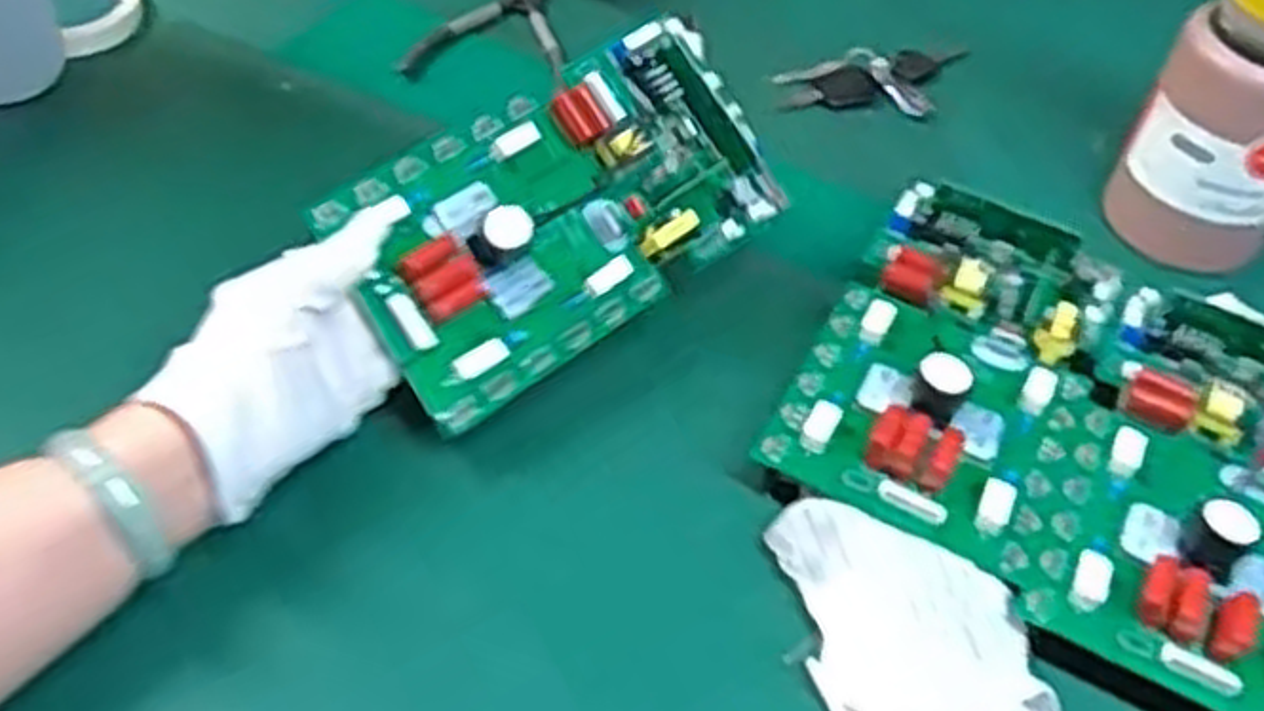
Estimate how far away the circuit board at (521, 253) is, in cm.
62.4
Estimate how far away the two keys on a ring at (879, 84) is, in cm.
85.5
